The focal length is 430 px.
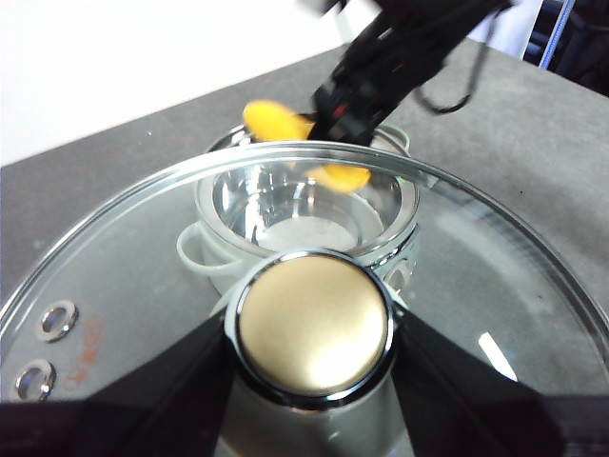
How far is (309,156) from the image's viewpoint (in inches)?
9.13

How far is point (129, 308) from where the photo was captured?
1.413 feet

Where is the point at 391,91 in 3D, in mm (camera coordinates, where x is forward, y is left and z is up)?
(363, -67, 115)

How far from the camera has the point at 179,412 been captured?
0.085 m

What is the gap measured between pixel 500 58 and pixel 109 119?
79.2cm

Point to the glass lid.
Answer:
(495, 286)

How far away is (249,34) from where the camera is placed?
2.663 ft

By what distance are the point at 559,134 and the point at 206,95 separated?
633 millimetres

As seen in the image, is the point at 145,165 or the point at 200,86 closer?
the point at 145,165

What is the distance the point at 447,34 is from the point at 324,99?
112mm

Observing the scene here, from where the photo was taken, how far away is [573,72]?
1392 mm

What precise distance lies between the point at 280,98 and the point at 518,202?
1.483 ft

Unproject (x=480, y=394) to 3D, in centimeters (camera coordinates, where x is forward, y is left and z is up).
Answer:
(7.9, -3.1, -3.0)

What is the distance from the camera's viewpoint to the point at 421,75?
353mm

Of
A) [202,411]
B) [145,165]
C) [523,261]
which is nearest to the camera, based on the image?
[202,411]

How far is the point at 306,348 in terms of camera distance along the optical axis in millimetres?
99

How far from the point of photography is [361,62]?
357 mm

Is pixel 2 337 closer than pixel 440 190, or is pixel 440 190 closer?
pixel 2 337
